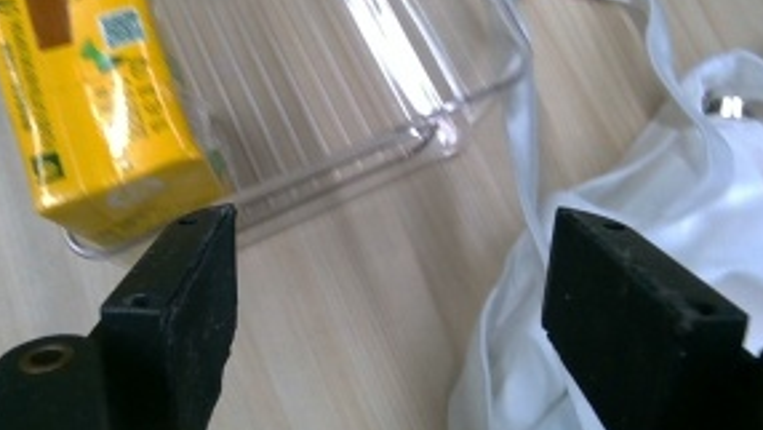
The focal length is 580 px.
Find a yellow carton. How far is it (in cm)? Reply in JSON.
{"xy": [121, 172], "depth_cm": 13.7}
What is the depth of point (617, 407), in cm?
7.8
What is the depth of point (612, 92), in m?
0.272
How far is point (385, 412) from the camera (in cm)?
23.2
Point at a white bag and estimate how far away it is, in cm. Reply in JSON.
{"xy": [761, 196], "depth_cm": 23.8}
